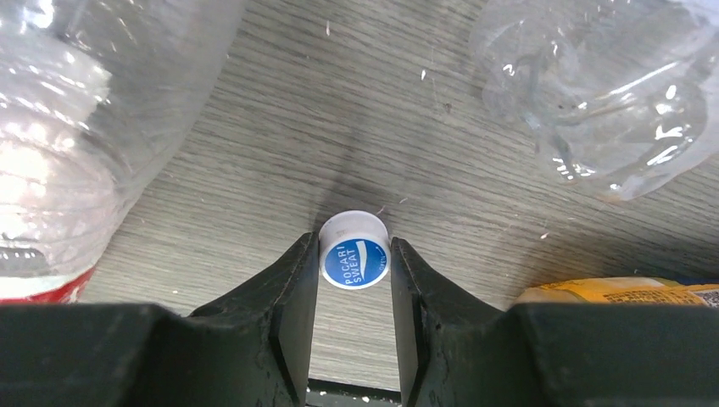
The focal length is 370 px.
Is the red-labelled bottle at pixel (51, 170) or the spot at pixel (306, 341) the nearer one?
That's the red-labelled bottle at pixel (51, 170).
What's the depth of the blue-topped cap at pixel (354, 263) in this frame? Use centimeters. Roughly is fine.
14 cm from the camera.
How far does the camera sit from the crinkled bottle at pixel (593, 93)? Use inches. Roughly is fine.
Roughly 3 in.
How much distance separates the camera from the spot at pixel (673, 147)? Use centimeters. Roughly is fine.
8 cm, roughly.
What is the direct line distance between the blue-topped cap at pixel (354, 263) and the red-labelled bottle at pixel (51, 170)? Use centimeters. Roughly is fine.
approx 10 cm
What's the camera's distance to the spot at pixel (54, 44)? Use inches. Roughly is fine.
The spot at pixel (54, 44) sits about 3 in away.
